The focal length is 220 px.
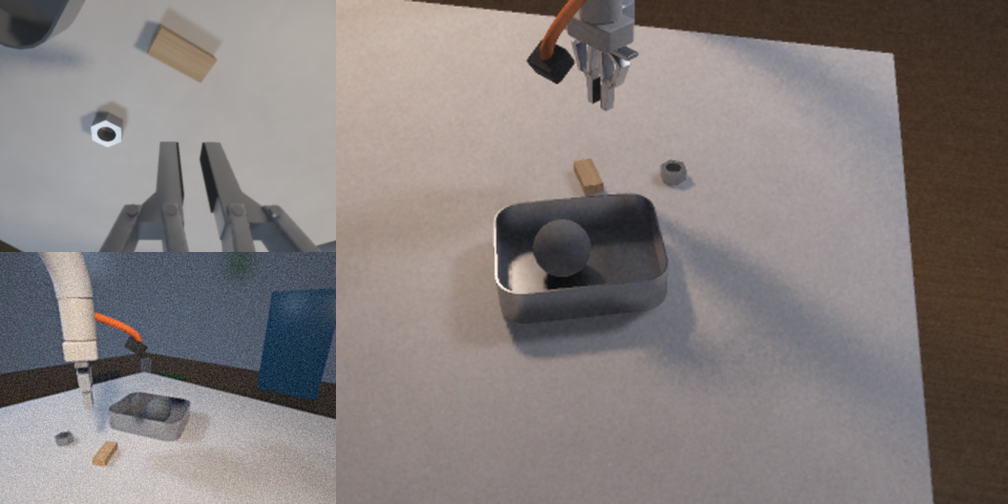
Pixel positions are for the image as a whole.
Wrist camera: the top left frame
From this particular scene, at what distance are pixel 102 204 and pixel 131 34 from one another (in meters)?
0.26

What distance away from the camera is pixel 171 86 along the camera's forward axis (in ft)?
0.74

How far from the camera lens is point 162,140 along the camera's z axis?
266mm

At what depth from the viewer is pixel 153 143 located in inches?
10.56

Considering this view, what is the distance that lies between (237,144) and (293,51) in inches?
4.73

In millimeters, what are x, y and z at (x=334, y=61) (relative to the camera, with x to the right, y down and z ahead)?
(164, -64, 217)

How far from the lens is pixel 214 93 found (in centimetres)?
23.2

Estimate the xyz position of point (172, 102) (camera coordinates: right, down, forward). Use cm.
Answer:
(0.5, -2.6, 23.6)

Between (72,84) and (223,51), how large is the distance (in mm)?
155

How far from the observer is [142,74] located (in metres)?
0.22

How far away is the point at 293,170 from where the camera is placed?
1.001ft

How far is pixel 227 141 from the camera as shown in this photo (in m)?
0.27

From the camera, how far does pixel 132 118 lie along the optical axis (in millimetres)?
245

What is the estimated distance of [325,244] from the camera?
43.7 cm

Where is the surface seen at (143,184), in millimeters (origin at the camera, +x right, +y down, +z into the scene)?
(-34, 81, 311)
